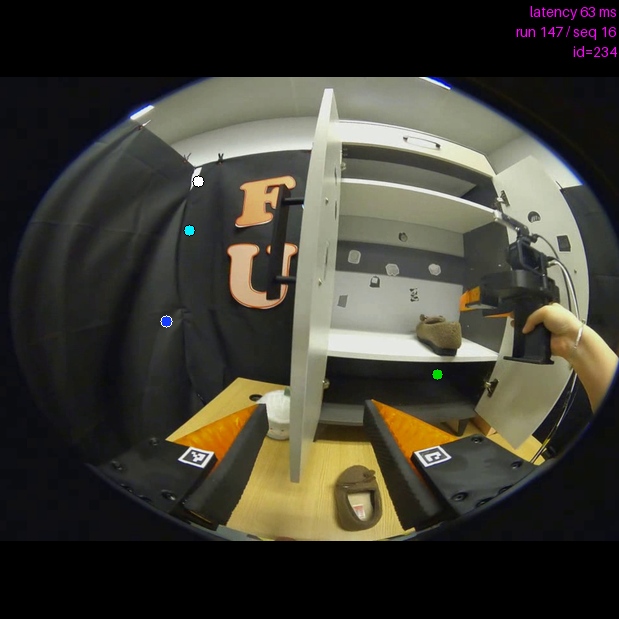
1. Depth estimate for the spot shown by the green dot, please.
646 millimetres
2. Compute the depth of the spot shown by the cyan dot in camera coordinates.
878 millimetres
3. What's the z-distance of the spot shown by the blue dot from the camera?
793 millimetres
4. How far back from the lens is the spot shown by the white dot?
855 millimetres
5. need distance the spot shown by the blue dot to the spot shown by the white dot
903 millimetres
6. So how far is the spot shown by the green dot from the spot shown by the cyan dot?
1375 millimetres
